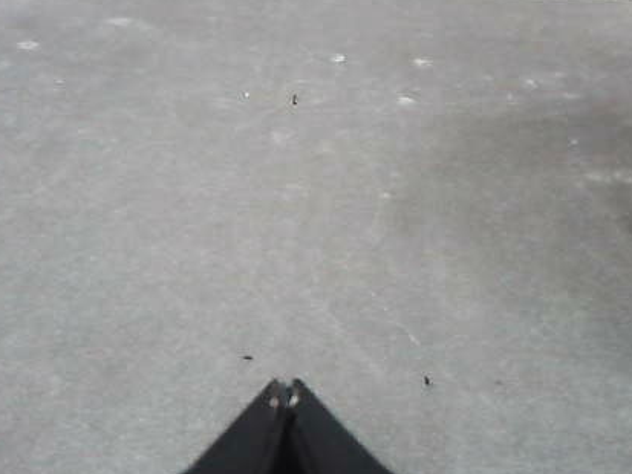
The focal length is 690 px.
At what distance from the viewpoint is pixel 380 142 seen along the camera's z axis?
43.8 cm

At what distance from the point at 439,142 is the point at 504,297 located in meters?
0.148

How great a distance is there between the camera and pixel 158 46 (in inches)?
21.47

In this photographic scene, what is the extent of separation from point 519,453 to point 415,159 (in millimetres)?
211

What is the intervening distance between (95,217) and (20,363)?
10.2 cm

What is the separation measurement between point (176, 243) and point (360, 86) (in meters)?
0.224

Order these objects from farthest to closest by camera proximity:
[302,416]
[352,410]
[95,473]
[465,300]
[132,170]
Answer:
[132,170] → [465,300] → [352,410] → [95,473] → [302,416]

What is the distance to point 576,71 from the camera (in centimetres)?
54.8

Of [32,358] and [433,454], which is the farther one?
[32,358]

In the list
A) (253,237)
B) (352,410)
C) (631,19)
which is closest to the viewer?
(352,410)

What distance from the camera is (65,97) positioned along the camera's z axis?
46.3 centimetres

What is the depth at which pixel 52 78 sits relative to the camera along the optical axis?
484 mm

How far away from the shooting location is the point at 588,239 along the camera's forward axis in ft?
1.196

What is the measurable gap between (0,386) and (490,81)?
400mm

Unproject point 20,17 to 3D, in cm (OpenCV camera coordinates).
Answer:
(-24.7, -18.4, 58.1)

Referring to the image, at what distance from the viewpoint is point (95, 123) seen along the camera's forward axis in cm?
43.7

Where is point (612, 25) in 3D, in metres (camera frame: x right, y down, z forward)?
(0.261, -0.186, 0.635)

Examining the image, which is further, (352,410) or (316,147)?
(316,147)

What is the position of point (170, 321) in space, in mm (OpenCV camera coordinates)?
(-63, 37, 296)

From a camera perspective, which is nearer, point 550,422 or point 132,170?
point 550,422

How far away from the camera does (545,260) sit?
1.140ft

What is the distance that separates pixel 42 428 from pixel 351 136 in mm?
265

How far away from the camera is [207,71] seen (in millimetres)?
511
